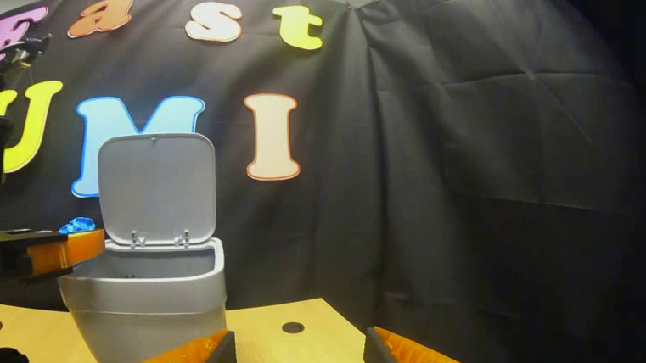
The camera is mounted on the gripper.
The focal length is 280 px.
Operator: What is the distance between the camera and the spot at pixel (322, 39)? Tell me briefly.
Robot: Maybe 89.4 cm.
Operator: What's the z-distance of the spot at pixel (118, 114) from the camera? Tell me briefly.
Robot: Somewhere near 53.6 cm.
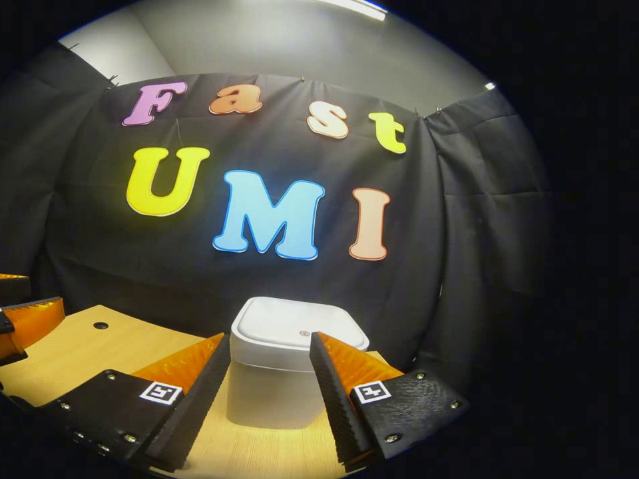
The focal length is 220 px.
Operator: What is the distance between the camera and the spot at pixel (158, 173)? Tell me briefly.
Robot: Maybe 52.4 cm.
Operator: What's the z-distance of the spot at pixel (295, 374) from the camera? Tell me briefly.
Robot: Somewhere near 22.9 cm.
